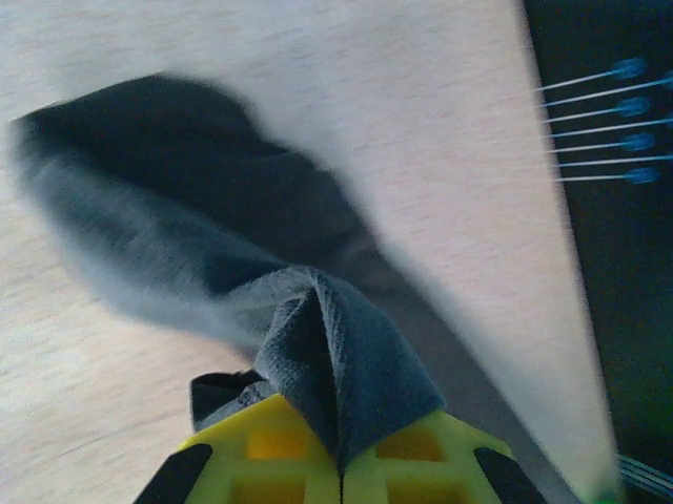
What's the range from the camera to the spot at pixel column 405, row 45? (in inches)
13.5 inches
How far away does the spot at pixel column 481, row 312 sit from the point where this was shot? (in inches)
17.2 inches
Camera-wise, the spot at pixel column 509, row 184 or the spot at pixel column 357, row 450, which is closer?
the spot at pixel column 357, row 450
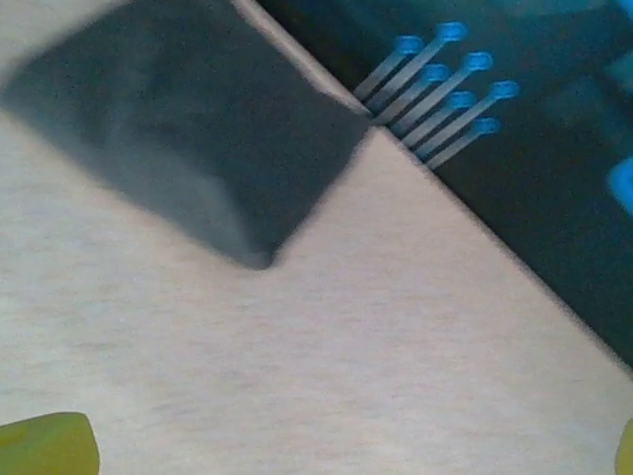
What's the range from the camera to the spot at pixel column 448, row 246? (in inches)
21.8 inches
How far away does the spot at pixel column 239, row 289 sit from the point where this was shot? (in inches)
15.9 inches
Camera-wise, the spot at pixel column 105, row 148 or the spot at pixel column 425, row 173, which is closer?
the spot at pixel column 105, row 148
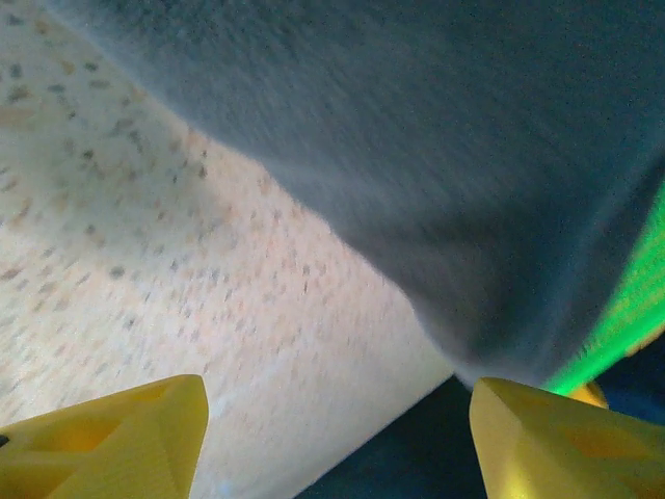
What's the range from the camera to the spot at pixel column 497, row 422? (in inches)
3.1 inches
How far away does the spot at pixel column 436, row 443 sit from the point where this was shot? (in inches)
23.9 inches
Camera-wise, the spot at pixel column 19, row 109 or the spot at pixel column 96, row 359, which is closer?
the spot at pixel column 19, row 109
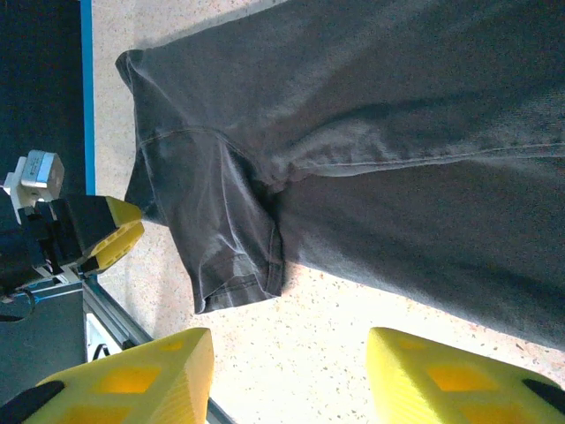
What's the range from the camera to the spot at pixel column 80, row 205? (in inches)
12.8 inches
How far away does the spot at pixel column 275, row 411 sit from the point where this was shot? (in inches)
13.1 inches
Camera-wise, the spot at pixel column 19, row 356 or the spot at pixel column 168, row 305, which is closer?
the spot at pixel column 168, row 305
